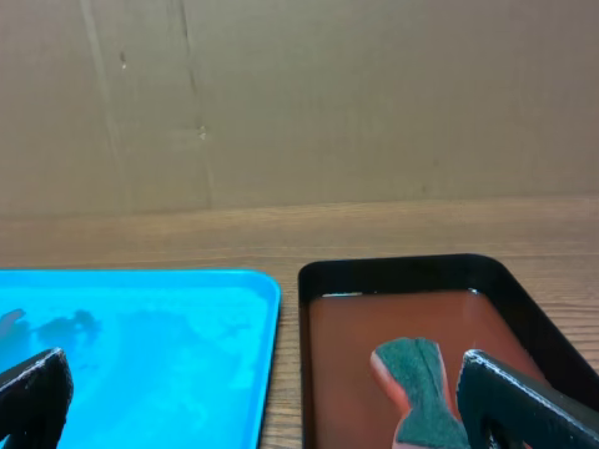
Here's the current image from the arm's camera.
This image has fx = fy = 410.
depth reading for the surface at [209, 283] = 17.5 inches
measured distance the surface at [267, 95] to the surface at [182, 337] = 14.2 inches
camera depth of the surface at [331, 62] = 21.8 inches
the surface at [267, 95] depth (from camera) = 22.6 inches
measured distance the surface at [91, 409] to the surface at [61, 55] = 19.8 inches
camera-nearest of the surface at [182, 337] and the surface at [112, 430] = the surface at [112, 430]
